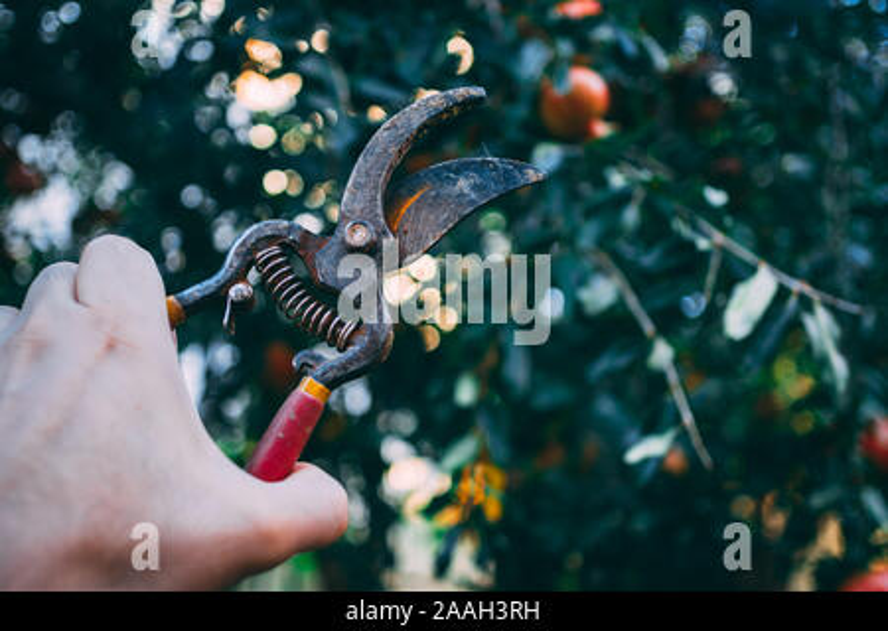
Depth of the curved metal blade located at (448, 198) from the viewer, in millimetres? Around 394mm.
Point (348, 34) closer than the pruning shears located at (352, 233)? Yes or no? No.
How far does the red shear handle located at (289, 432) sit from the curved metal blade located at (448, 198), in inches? Around 4.1in.
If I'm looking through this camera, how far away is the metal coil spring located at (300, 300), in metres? Around 0.382m.
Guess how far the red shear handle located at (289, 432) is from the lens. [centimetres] Around 35.5cm.
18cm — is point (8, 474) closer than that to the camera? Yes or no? No.
